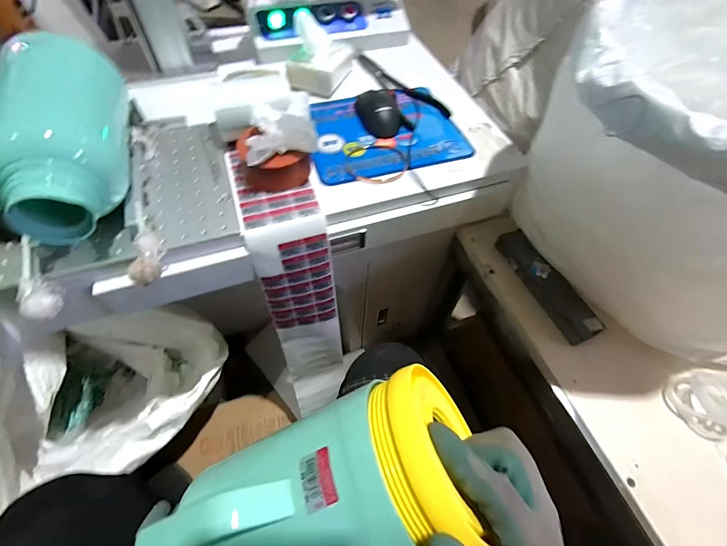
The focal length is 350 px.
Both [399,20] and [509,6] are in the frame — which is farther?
[509,6]

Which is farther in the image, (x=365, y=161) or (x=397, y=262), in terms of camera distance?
(x=397, y=262)

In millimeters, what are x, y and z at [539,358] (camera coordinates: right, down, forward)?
(263, 127, 527)

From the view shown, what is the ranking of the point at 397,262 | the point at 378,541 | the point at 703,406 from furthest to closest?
the point at 397,262, the point at 703,406, the point at 378,541

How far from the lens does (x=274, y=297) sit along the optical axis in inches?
21.83

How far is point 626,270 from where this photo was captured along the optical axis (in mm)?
387

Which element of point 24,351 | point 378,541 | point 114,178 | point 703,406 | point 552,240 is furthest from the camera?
point 24,351

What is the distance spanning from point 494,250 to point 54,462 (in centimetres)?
95.5

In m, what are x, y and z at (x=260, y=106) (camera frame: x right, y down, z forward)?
(-0.140, -0.227, 0.483)

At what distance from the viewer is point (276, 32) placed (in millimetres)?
683

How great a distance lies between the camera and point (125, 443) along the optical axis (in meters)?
0.640

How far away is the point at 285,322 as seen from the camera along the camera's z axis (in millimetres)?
600

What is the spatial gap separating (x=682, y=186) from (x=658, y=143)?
4.2 cm

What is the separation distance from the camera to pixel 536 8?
0.754 m

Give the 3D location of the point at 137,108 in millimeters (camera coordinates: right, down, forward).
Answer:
(-351, -255, 548)

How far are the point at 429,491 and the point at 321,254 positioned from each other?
1.174 ft

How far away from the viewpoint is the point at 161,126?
56.1 centimetres

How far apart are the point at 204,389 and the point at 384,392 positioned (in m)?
0.569

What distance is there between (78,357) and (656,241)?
126.4cm

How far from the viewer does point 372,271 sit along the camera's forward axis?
0.662m

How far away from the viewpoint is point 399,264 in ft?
2.258

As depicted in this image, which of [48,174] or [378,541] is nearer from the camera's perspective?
[378,541]

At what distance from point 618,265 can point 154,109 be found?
26.90 inches
